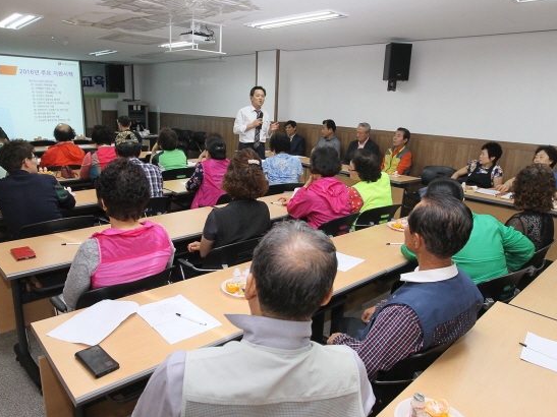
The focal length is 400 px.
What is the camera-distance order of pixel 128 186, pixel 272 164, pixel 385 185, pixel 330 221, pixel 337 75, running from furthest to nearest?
pixel 337 75 → pixel 272 164 → pixel 385 185 → pixel 330 221 → pixel 128 186

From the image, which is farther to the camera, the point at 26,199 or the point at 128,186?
the point at 26,199

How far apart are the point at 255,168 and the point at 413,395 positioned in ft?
5.51

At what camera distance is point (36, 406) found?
217 centimetres

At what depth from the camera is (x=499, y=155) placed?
543 centimetres

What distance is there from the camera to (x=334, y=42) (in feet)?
22.5

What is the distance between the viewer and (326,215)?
3243 millimetres

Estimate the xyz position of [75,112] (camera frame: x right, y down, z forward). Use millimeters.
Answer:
(-4843, -2298, 9334)

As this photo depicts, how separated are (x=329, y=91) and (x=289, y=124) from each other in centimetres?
100

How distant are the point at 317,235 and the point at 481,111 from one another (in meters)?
5.91

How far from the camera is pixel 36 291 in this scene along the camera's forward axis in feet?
7.80

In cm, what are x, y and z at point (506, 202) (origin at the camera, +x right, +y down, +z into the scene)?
(260, -6, 465)

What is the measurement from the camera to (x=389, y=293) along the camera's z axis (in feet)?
11.7

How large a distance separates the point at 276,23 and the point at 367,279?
4.16m

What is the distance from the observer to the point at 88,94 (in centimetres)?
1153

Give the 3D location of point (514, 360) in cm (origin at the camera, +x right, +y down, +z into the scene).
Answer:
(90, 58, 155)

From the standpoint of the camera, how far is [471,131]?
610 centimetres

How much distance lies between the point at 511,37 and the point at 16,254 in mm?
6306

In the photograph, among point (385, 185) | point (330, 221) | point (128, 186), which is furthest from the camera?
point (385, 185)

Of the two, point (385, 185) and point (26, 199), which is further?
point (385, 185)

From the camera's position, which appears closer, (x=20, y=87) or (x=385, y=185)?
(x=385, y=185)

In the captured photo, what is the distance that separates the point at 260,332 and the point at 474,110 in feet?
20.3

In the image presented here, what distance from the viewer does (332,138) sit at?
735 cm
